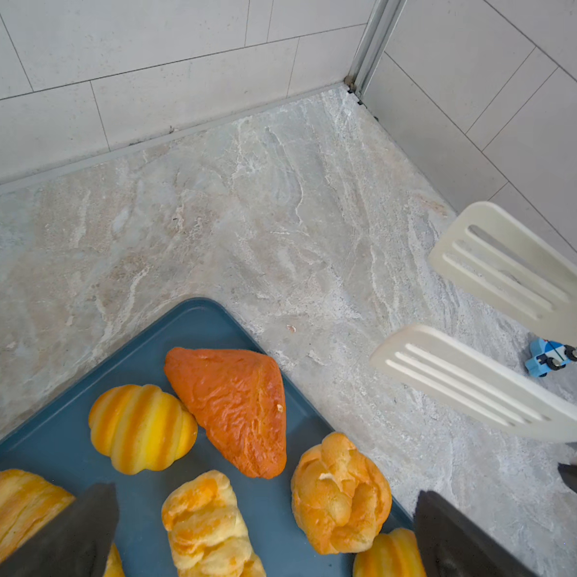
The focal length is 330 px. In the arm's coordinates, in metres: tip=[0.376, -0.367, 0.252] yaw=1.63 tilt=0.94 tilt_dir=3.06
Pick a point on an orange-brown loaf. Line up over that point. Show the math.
Orange-brown loaf: pixel (226, 383)
Going straight down, the gripper lands at: (216, 492)
Error right in the picture ≈ 0.002 m
Error up in the picture ≈ 0.081 m
Picture right, in the arm's axes = (cos(yaw), sin(yaw)) = (cos(1.63), sin(1.63)) = (-0.059, 0.998)
Picture up, in the arm's axes = (-sin(yaw), cos(yaw)) = (-0.998, -0.059)
Move = error right × picture right + error up × picture up = 0.002 × (-0.059, 0.998) + 0.081 × (-0.998, -0.059) = (-0.081, -0.003) m
New position = tip + move = (0.376, -0.367) + (-0.081, -0.003) = (0.295, -0.370) m
Distance to move = √((-0.081)² + (-0.003)²) = 0.081 m
Lined up to begin with (within 0.02 m)? 0.081 ≥ 0.02, so no
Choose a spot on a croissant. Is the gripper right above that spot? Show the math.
Croissant: pixel (216, 558)
Going straight down, the gripper lands at: (216, 492)
Error right in the picture ≈ 0.003 m
Error up in the picture ≈ -0.041 m
Picture right, in the arm's axes = (cos(yaw), sin(yaw)) = (cos(1.63), sin(1.63)) = (-0.059, 0.998)
Picture up, in the arm's axes = (-sin(yaw), cos(yaw)) = (-0.998, -0.059)
Move = error right × picture right + error up × picture up = 0.003 × (-0.059, 0.998) + (-0.041) × (-0.998, -0.059) = (0.041, 0.005) m
New position = tip + move = (0.376, -0.367) + (0.041, 0.005) = (0.417, -0.362) m
Distance to move = √(0.041² + 0.005²) = 0.041 m
Lined up (within 0.02 m)? 0.041 ≥ 0.02, so no
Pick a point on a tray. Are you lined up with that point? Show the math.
Tray: pixel (47, 446)
Going straight down, the gripper lands at: (216, 492)
Error right in the picture ≈ -0.149 m
Error up in the picture ≈ 0.035 m
Picture right, in the arm's axes = (cos(yaw), sin(yaw)) = (cos(1.63), sin(1.63)) = (-0.059, 0.998)
Picture up, in the arm's axes = (-sin(yaw), cos(yaw)) = (-0.998, -0.059)
Move = error right × picture right + error up × picture up = -0.149 × (-0.059, 0.998) + 0.035 × (-0.998, -0.059) = (-0.026, -0.151) m
New position = tip + move = (0.376, -0.367) + (-0.026, -0.151) = (0.350, -0.518) m
Distance to move = √((-0.026)² + (-0.151)²) = 0.153 m
Lined up (within 0.02 m)? 0.153 ≥ 0.02, so no
